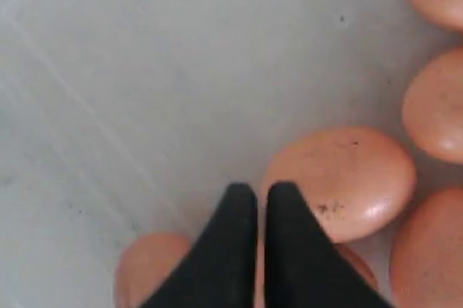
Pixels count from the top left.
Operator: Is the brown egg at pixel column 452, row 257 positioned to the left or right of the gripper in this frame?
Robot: Easy: right.
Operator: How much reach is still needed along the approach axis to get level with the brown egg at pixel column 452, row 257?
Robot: About 7 centimetres, forward only.
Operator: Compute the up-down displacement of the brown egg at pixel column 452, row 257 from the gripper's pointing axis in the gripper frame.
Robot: Go 6 centimetres down.
